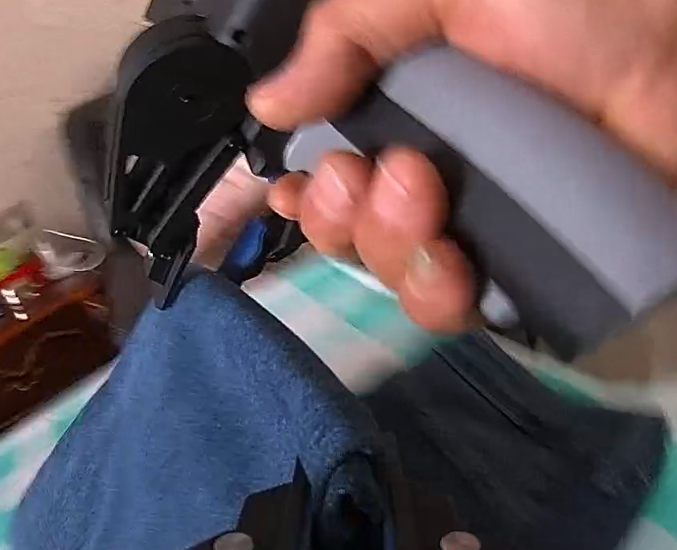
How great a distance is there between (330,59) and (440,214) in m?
0.05

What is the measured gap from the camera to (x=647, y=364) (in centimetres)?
95.4

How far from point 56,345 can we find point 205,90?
43.71 inches

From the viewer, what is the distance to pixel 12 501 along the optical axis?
38.9 cm

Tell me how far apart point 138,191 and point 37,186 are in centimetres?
144.5

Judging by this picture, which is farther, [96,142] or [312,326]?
[96,142]

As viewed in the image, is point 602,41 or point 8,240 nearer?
point 602,41

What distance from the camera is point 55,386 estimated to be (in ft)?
3.42

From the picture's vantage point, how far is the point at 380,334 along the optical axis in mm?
465

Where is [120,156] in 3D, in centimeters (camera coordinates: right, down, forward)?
(-7.6, -4.3, 16.0)

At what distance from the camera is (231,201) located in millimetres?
762

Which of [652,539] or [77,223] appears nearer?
[652,539]

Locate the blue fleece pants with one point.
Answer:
(209, 410)

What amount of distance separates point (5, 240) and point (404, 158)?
5.208 feet

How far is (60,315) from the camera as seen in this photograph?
1.05 m

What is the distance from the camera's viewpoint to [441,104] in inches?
4.18

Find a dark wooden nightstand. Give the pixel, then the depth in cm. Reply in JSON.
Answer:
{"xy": [15, 354], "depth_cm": 98.6}

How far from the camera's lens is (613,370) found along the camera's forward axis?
94.3cm

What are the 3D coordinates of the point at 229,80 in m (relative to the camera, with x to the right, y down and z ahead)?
(-0.037, -0.066, 0.156)
